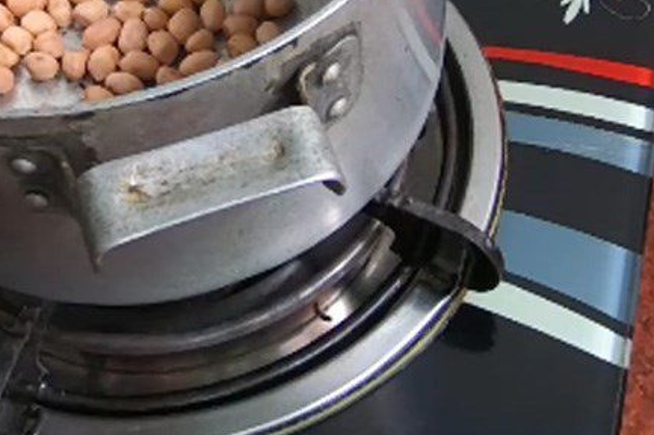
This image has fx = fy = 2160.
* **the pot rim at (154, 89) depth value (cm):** 53.7
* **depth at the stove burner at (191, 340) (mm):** 641
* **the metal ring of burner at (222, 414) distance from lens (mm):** 628
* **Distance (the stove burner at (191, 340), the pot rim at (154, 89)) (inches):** 5.1
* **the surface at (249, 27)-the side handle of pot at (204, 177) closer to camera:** side handle of pot at (204, 177)
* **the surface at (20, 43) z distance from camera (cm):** 73.2
